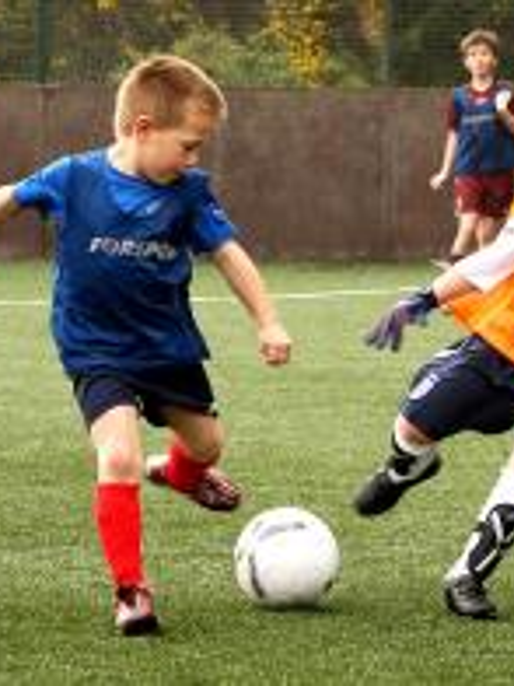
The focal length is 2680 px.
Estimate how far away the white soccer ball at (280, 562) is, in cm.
650.0
